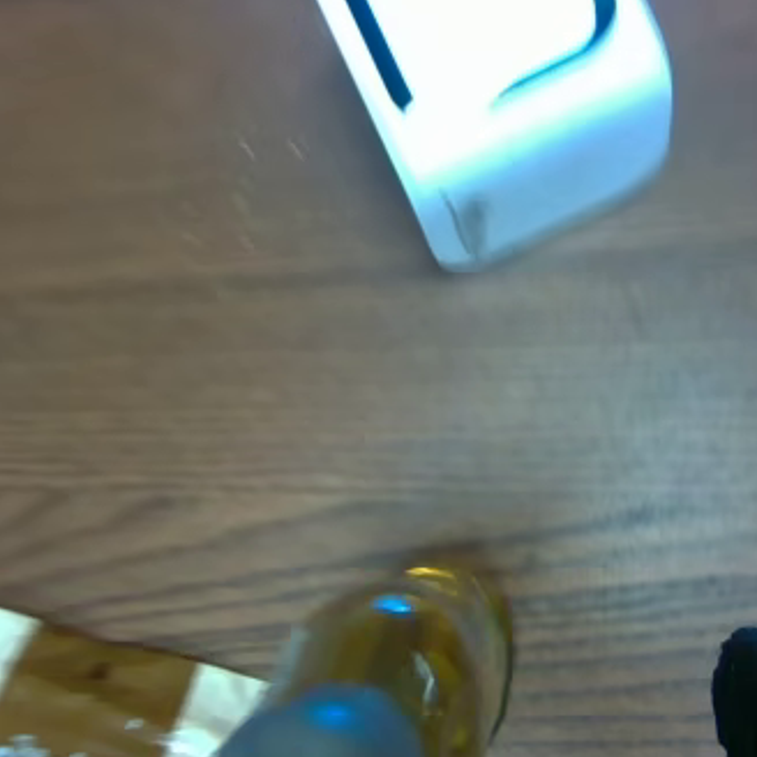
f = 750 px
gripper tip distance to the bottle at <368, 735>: 0.02 m
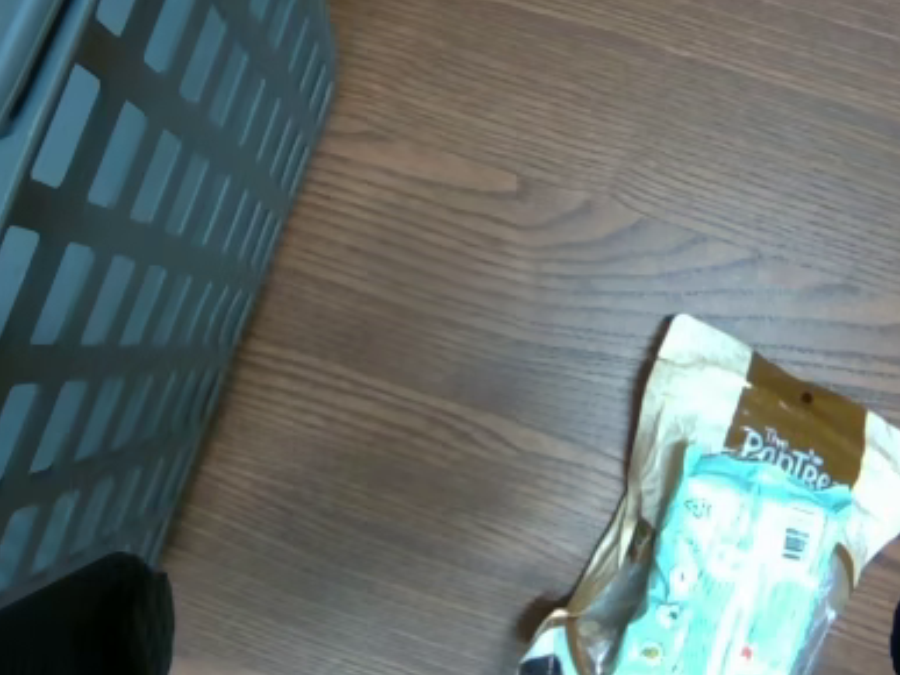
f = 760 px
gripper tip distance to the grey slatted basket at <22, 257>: 0.14 m
